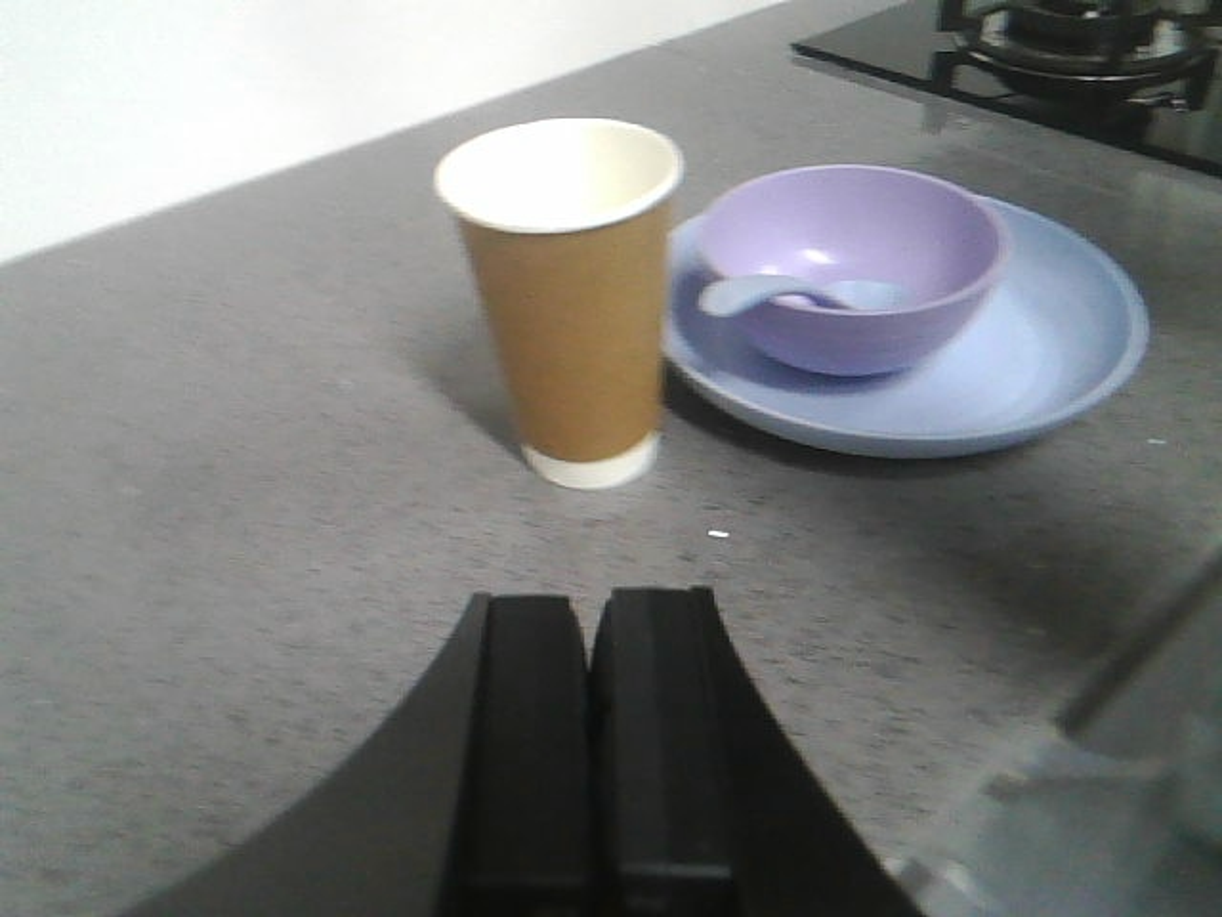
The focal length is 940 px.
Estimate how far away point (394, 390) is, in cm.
46.7
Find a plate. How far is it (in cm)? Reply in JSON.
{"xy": [1058, 335], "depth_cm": 44.3}
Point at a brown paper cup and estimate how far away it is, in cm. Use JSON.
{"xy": [558, 201], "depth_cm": 38.5}
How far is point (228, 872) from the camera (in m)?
0.066
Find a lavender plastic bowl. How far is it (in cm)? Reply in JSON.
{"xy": [833, 228], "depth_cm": 48.8}
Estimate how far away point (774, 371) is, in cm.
43.9
